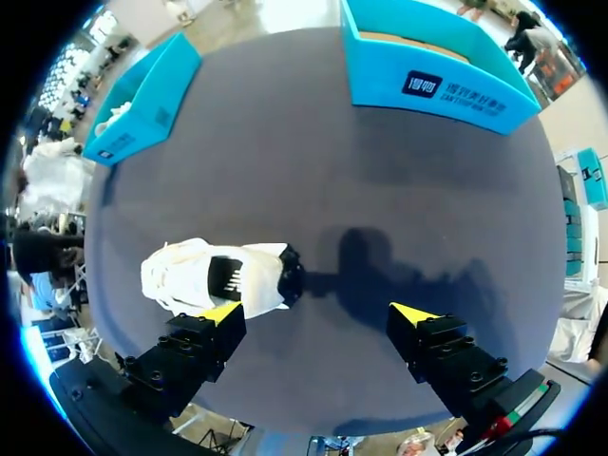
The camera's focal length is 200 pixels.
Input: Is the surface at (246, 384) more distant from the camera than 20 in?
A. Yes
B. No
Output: B. No
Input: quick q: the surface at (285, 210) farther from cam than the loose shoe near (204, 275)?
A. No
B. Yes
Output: B. Yes
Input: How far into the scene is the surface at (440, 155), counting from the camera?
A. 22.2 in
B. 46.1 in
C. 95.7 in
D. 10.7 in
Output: D. 10.7 in
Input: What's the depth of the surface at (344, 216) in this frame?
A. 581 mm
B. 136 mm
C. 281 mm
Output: C. 281 mm
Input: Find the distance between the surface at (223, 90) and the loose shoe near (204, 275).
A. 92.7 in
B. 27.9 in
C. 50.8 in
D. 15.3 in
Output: D. 15.3 in
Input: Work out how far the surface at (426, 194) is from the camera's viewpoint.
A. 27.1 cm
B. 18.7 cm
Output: A. 27.1 cm
